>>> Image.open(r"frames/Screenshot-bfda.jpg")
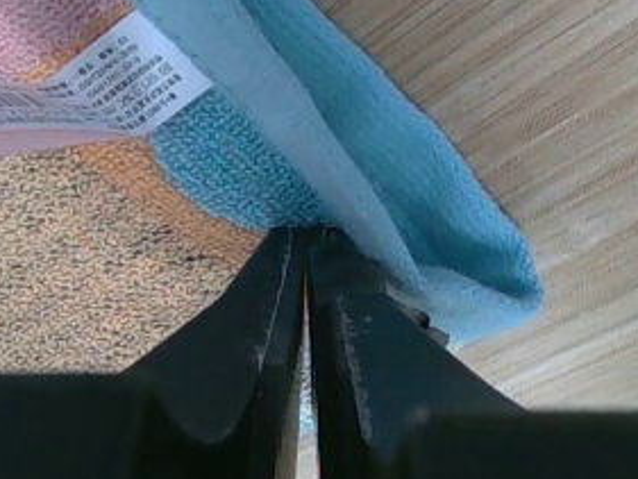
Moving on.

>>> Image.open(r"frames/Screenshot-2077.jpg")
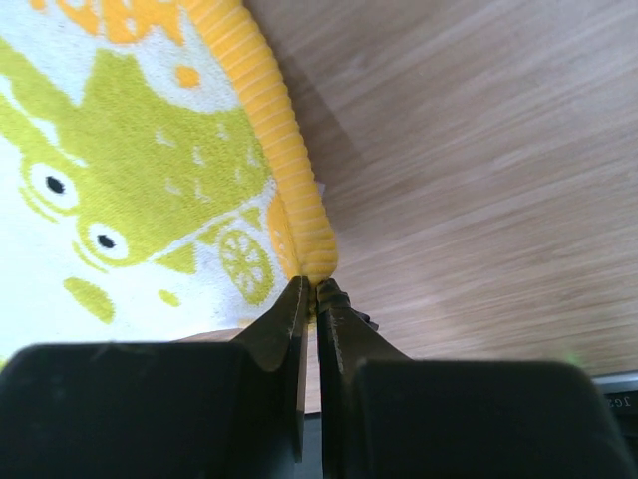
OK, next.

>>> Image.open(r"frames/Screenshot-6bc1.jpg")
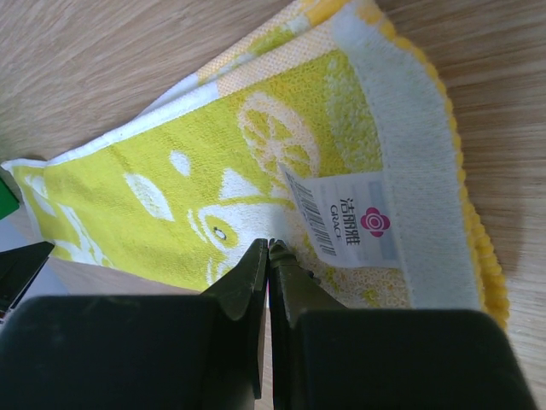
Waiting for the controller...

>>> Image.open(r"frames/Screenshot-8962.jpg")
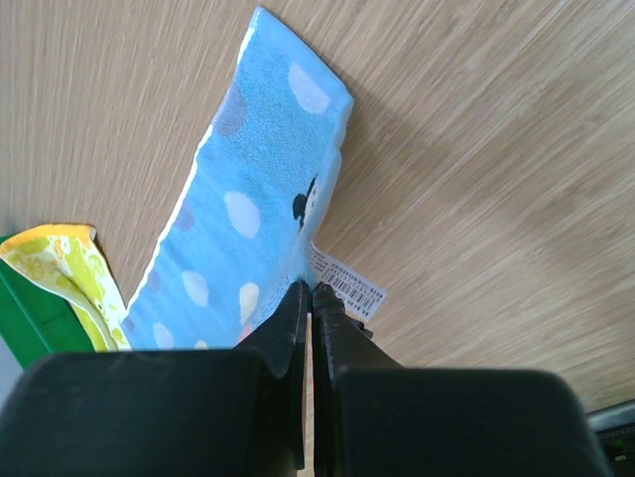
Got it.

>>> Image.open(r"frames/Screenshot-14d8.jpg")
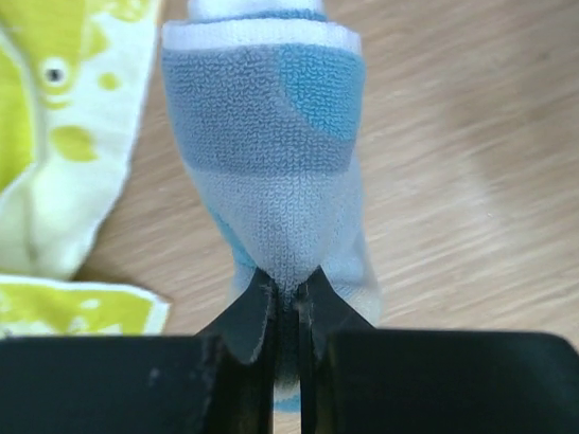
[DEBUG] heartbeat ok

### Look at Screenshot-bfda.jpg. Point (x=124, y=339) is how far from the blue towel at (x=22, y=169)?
Approx. 40 mm.

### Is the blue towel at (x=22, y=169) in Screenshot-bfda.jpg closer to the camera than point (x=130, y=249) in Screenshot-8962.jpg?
Yes.

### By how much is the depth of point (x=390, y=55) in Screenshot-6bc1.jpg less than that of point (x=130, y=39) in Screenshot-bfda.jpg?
47 mm.

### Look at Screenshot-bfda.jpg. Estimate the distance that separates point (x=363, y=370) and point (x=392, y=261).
Approx. 55 mm.

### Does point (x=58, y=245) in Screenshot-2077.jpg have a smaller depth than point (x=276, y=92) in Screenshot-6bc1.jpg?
No.

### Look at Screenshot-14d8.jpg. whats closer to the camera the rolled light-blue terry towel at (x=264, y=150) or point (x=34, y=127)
The rolled light-blue terry towel at (x=264, y=150).

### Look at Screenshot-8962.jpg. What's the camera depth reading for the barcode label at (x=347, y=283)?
Approx. 306 mm.

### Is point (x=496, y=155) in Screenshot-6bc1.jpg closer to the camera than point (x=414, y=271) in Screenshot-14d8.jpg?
Yes.

